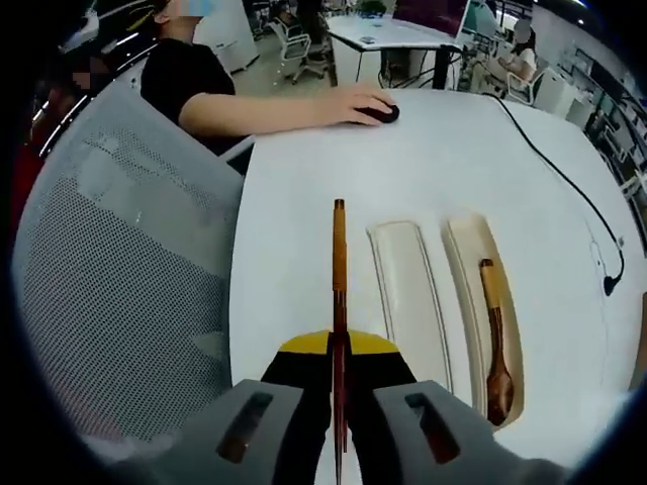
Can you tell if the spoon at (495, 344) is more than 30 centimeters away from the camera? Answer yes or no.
No
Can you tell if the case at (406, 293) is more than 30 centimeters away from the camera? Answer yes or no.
No
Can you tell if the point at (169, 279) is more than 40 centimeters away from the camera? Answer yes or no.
No
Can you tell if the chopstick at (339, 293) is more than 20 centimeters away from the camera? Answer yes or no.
No
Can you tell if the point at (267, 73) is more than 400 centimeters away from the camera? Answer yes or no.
No
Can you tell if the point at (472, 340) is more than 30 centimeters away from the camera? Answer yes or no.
No
